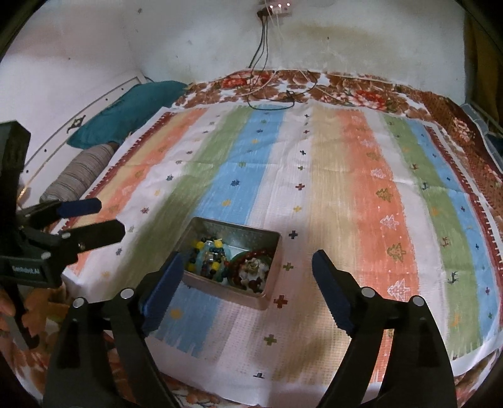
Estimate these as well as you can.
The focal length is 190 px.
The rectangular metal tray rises 5.9 cm from the bed.
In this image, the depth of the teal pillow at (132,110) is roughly 72.7 cm.
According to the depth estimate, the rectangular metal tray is 28.9 cm from the camera.
